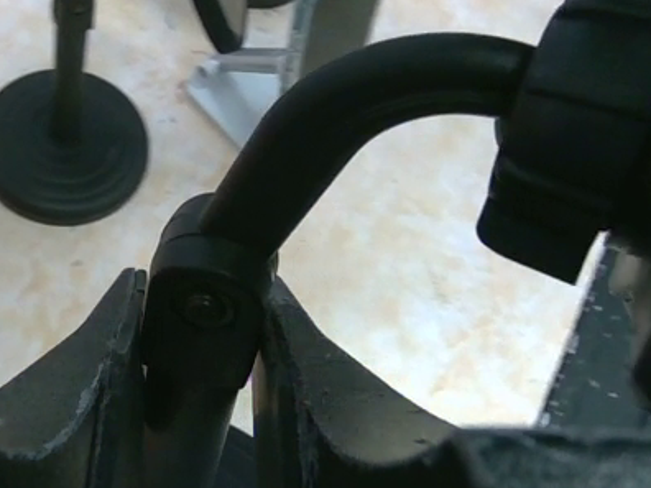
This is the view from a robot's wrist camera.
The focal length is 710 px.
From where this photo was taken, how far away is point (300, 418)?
8.0 centimeters.

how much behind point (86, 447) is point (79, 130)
35.9 centimeters.

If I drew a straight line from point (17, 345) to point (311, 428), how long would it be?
35.8 centimeters.

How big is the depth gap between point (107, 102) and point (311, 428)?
37.8 centimeters.

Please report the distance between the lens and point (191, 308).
10.9 centimeters.

